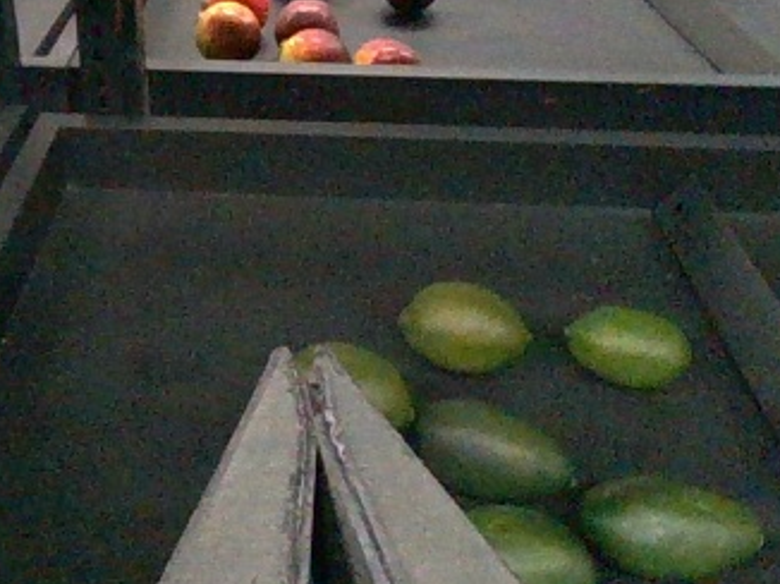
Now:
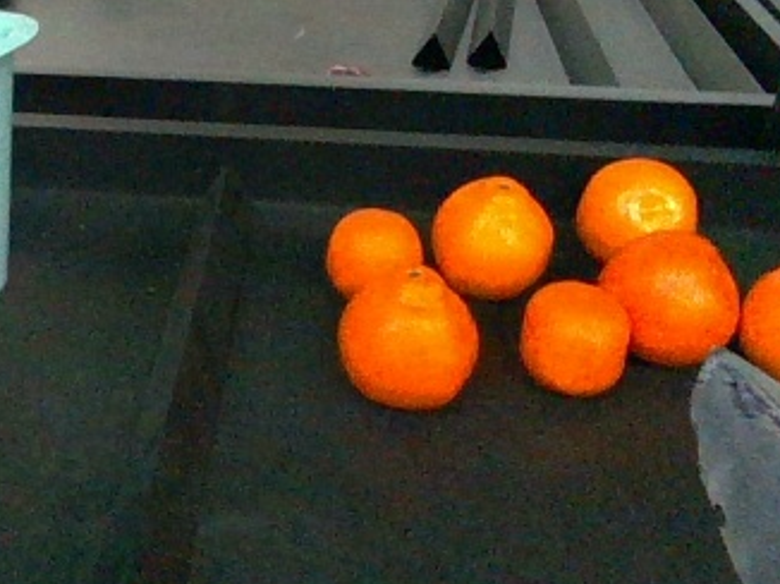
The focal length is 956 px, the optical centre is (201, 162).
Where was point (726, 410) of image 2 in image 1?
on the gripper
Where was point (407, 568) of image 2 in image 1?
out of view
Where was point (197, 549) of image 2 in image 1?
out of view
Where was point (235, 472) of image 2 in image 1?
hidden
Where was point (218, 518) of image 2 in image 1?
hidden
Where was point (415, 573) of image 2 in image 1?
out of view
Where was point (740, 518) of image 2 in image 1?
on the gripper
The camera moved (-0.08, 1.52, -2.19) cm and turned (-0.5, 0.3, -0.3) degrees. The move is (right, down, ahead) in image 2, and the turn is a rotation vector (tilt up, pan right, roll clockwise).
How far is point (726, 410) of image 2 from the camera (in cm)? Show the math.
Match in image 1: it moves with the camera, so can't triangulate
Depth ≈ 9.3 cm
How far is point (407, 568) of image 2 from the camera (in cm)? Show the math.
Match in image 1: out of view, so can't triangulate
Depth ≈ 56.9 cm
